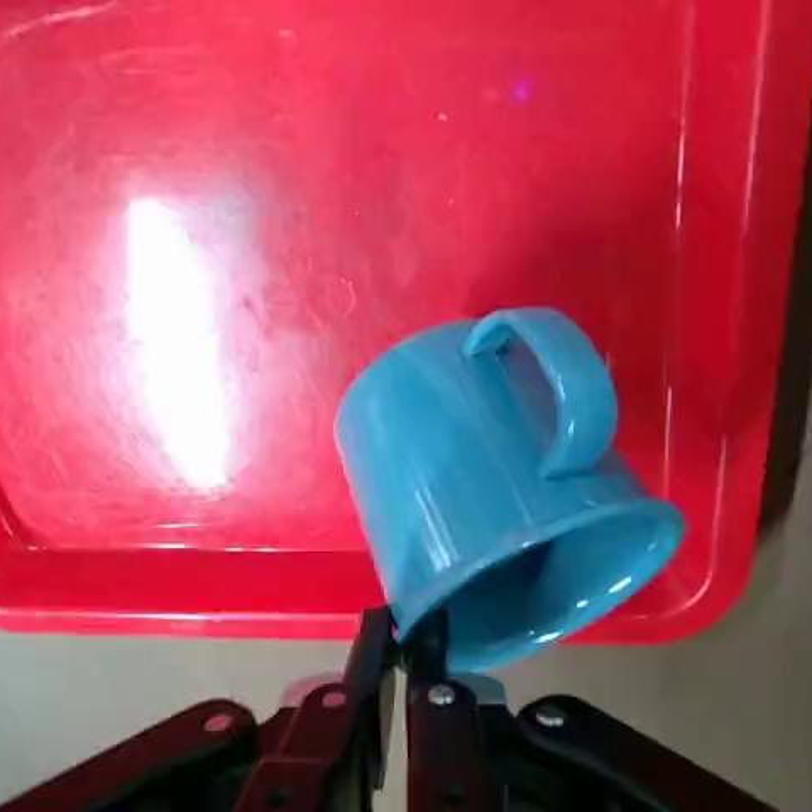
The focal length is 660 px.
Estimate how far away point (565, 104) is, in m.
0.187
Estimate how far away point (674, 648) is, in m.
0.278
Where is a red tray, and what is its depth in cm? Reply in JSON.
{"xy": [180, 210], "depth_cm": 21.5}
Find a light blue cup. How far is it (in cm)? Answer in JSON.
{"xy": [503, 511], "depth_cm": 12.8}
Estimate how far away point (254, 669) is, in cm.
31.5
